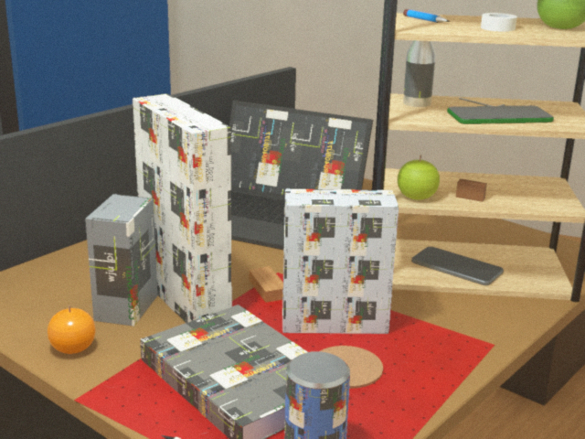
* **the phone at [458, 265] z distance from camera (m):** 1.4
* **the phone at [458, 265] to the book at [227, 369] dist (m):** 0.5
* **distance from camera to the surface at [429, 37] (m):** 1.2
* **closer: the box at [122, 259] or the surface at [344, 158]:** box at [122, 259]
